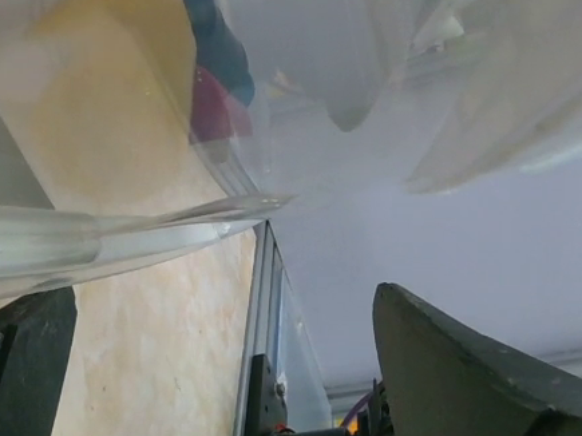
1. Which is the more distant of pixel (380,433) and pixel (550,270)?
Pixel (550,270)
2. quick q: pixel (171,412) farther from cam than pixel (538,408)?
Yep
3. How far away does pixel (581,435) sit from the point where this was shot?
6.6 centimetres
